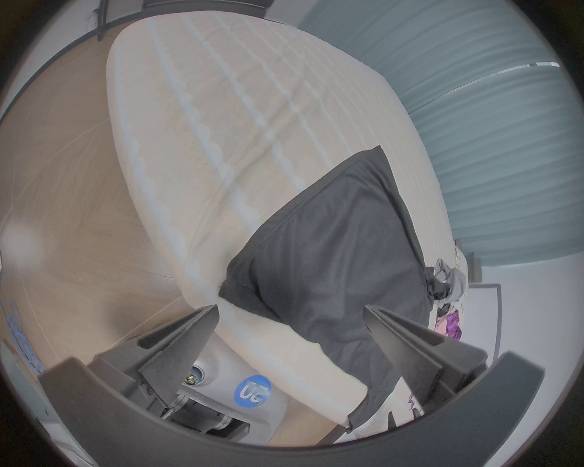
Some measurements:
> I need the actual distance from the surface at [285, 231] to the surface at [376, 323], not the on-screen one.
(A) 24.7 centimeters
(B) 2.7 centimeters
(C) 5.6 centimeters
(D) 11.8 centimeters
D
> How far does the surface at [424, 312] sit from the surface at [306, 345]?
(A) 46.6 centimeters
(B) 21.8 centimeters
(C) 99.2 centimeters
A
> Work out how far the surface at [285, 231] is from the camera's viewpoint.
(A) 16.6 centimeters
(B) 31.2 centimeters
A
